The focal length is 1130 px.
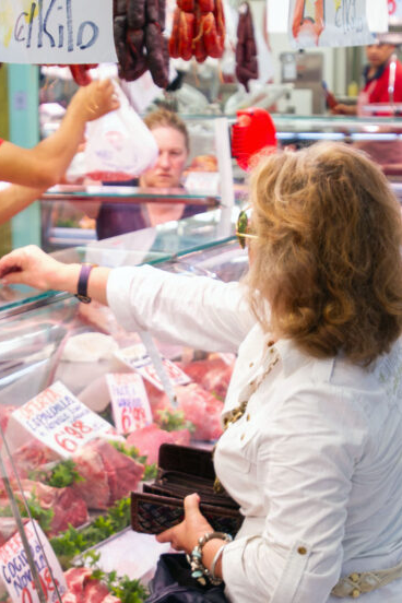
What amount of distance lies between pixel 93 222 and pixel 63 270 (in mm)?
5536

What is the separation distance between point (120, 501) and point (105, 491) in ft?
0.16

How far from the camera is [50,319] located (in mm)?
2837

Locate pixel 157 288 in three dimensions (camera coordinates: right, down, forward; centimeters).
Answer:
(-10, -3, 258)

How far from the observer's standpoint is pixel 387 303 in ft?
6.38

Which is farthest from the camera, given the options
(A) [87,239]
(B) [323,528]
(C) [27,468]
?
(A) [87,239]

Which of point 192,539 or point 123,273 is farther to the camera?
point 123,273

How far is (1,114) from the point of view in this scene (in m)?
9.74

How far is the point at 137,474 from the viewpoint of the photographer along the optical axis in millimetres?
2968

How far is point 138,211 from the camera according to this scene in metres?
7.43

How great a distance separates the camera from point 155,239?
3.62 metres

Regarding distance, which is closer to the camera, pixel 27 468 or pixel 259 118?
pixel 27 468

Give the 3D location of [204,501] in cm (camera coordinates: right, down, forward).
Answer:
(1, 40, 223)

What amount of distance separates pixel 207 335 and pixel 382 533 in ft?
2.28

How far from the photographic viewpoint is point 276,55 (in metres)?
18.2

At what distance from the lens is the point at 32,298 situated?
2.77m

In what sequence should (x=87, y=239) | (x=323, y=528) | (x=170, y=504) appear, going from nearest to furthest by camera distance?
(x=323, y=528)
(x=170, y=504)
(x=87, y=239)

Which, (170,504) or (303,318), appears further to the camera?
(170,504)

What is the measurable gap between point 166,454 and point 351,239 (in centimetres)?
74

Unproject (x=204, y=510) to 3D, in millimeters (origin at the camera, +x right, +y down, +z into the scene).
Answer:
(8, 413, 2211)

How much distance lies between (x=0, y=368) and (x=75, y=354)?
406 millimetres

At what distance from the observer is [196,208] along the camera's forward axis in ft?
24.3

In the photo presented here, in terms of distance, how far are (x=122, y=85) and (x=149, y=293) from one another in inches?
149
